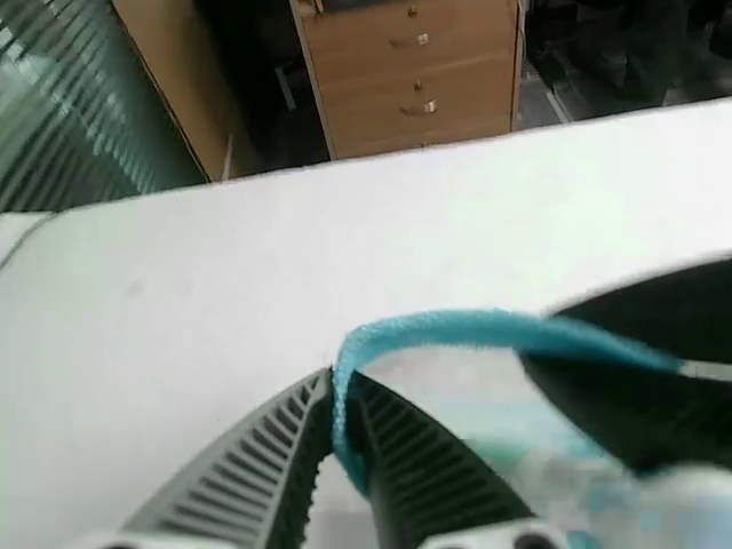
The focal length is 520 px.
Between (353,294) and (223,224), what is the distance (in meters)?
0.14

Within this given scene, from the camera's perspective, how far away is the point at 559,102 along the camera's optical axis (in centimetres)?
165.8

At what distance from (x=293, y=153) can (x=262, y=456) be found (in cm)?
168.7

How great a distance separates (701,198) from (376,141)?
1074 mm

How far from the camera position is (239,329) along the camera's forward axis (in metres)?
0.40

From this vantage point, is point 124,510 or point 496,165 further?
point 496,165

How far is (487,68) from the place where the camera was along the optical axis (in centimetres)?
127.8

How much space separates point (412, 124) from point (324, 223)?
40.08 inches

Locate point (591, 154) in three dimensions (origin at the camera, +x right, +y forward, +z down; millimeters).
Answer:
(205, 457, -100)

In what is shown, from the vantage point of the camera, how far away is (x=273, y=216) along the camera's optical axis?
1.516 feet

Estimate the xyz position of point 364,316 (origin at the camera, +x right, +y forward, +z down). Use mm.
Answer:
(6, 397, 36)

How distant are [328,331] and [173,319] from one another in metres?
0.13

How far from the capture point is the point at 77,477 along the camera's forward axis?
358mm

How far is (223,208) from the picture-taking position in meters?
0.47

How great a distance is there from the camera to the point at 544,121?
5.293 feet

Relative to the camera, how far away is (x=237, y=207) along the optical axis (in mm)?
473

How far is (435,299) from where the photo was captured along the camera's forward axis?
1.303 feet

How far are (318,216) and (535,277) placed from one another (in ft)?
0.61

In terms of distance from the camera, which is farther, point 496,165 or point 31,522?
point 496,165

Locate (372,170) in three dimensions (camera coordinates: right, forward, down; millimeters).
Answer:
(15, 477, -90)
